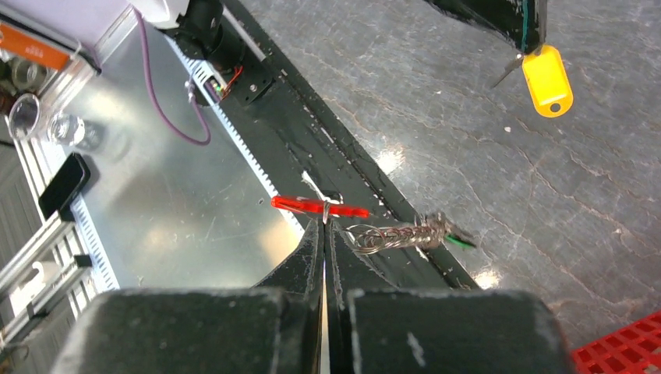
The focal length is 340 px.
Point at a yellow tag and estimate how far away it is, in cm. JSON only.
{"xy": [545, 73], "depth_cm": 22.5}
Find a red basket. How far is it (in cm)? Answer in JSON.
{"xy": [625, 352], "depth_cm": 28.4}
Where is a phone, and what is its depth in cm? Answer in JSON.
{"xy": [65, 186], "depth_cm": 67.4}
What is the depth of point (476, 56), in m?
0.436
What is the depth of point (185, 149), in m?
0.590
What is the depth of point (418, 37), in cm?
46.9
